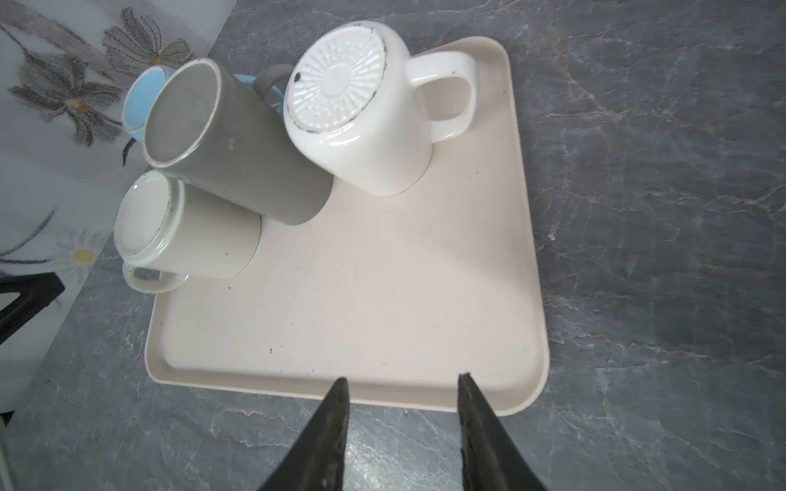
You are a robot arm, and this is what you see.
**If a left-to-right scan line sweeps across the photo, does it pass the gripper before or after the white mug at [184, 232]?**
after

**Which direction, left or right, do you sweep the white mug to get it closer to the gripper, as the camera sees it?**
right

